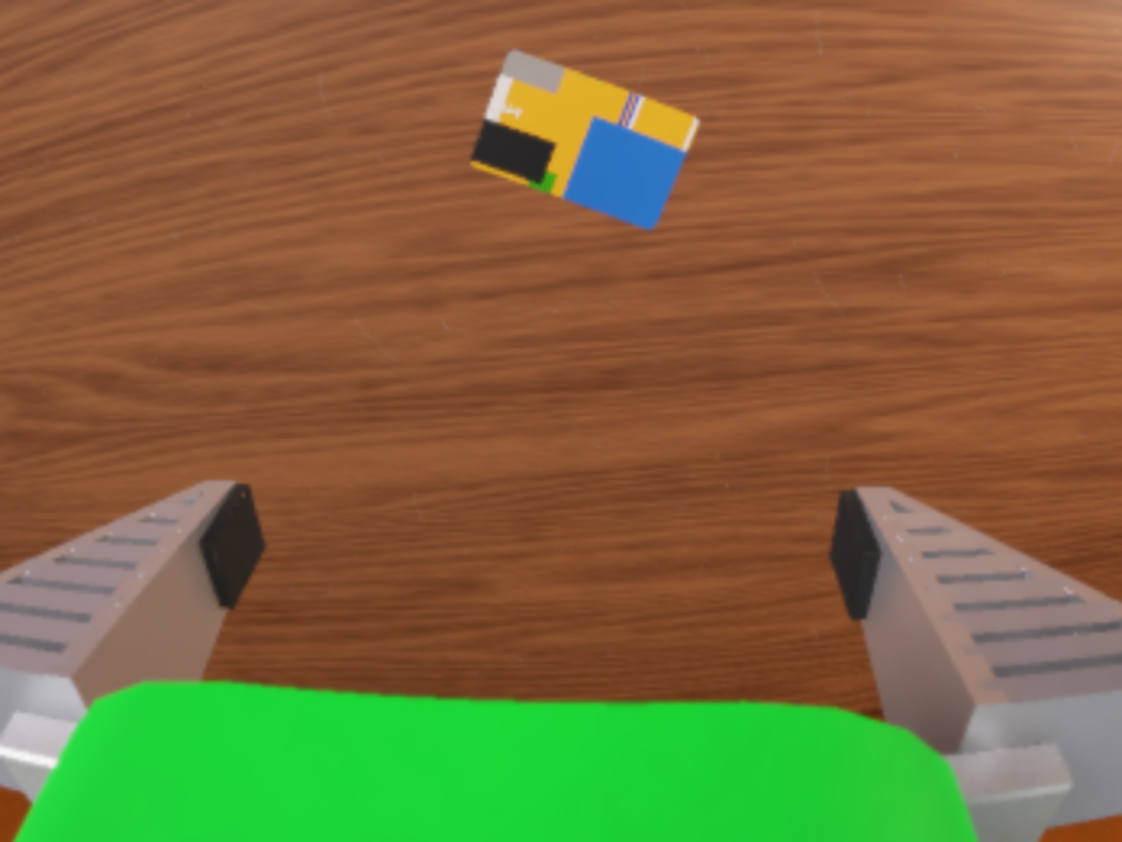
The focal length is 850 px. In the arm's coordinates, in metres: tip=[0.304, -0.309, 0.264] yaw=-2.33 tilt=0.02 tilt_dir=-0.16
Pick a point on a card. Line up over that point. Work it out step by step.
Card: at (581, 140)
Where the gripper would land: (600, 148)
Gap right in the picture ≈ -0.008 m
Gap up in the picture ≈ 0.004 m
Picture right, in the arm's axes = (cos(yaw), sin(yaw)) = (cos(-2.33), sin(-2.33)) = (-0.688, -0.725)
Picture up, in the arm's axes = (-sin(yaw), cos(yaw)) = (0.725, -0.688)
Move = gap right * picture right + gap up * picture up = -0.008 * (-0.688, -0.725) + 0.004 * (0.725, -0.688) = (0.008, 0.003) m
Target = tip + move = (0.304, -0.309) + (0.008, 0.003) = (0.312, -0.306) m
Length of the move = sqrt(0.008^2 + 0.003^2) = 0.009 m
Lined up already (within 0.02 m)? 0.009 < 0.02, so yes
